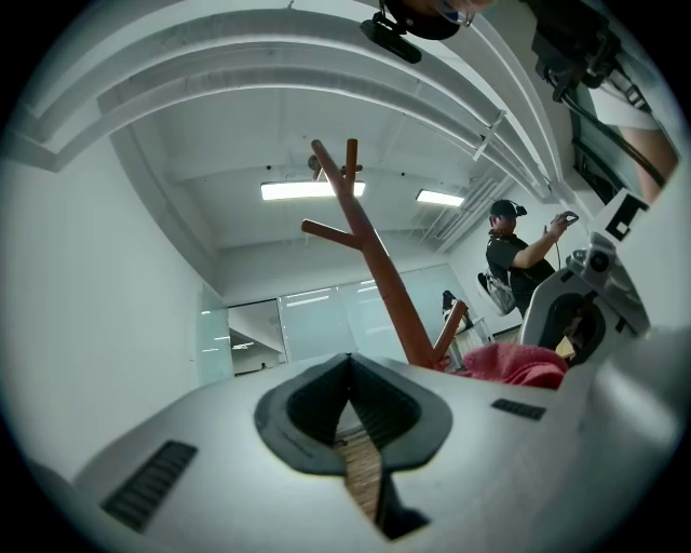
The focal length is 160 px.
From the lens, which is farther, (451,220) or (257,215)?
(451,220)

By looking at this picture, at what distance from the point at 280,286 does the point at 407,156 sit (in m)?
2.740

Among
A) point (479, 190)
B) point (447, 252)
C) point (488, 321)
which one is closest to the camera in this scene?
point (479, 190)

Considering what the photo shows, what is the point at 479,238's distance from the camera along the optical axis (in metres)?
2.884

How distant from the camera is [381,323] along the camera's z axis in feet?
8.944

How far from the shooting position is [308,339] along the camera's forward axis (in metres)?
2.382

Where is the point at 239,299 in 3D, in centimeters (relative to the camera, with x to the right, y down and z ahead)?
(-171.6, 38.3, 234.7)

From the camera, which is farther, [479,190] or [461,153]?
[479,190]

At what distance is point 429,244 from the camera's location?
3694 millimetres

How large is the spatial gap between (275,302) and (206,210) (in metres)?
1.765

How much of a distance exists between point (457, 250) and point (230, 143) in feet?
14.913

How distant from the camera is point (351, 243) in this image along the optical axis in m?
0.224

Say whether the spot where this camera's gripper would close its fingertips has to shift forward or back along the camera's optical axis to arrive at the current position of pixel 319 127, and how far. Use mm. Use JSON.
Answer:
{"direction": "forward", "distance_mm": 1265}

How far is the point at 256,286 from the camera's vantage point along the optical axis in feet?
8.175

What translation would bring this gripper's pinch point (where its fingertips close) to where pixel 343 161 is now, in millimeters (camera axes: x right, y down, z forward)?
(-34, -1500, 1709)

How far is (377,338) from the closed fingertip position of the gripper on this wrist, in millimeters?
2734

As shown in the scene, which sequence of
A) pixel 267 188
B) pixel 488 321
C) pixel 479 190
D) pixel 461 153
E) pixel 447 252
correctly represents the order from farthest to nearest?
pixel 447 252
pixel 488 321
pixel 479 190
pixel 461 153
pixel 267 188

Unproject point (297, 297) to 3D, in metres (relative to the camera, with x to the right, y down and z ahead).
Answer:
(-0.792, 0.354, 2.597)

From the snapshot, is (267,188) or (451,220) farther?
(451,220)

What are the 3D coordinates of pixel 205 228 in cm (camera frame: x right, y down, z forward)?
(-214.3, -72.8, 199.9)

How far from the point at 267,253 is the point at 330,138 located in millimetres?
2074

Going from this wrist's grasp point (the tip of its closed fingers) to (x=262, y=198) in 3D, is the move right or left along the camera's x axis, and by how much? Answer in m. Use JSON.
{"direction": "left", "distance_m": 0.858}

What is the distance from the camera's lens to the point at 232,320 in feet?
7.919

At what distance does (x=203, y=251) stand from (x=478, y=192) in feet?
16.031

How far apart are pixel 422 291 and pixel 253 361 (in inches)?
134.27

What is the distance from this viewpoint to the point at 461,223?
300.1 cm

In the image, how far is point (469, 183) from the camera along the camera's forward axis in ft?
7.959
